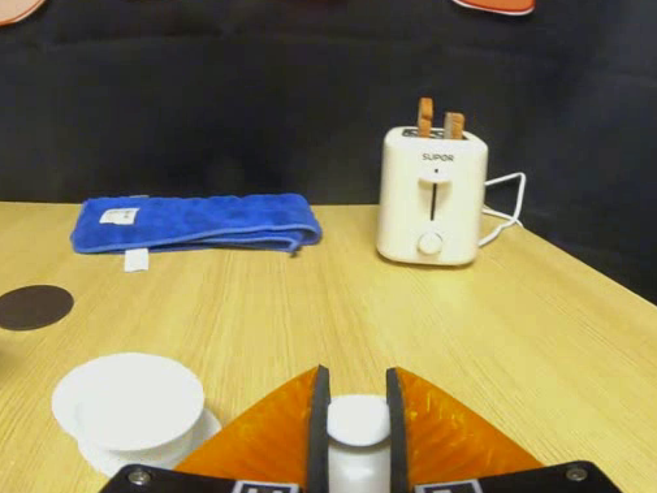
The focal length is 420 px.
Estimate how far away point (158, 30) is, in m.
0.603
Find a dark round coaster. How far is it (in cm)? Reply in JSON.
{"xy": [27, 307], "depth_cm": 32.1}
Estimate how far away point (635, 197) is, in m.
0.756
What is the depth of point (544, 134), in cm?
78.7
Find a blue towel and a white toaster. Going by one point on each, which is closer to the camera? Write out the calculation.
Blue towel: pixel (271, 223), depth ≈ 57.7 cm
White toaster: pixel (432, 194), depth ≈ 48.9 cm
Depths: 48.9 < 57.7
Answer: white toaster
